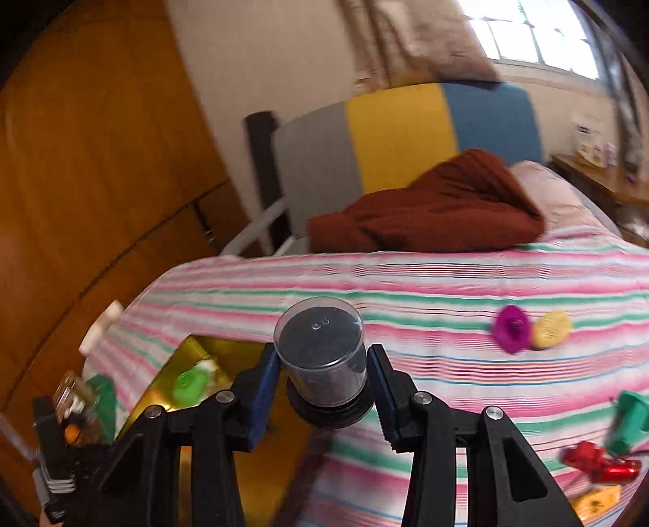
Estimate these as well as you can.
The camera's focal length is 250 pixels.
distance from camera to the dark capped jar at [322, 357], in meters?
0.098 m
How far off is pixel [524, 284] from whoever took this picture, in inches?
11.0 in
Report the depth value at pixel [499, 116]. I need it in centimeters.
56.3 cm
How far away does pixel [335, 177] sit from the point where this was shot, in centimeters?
92.7 cm
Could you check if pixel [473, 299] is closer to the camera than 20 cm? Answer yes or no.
No
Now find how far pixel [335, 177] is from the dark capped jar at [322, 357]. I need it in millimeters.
943 mm
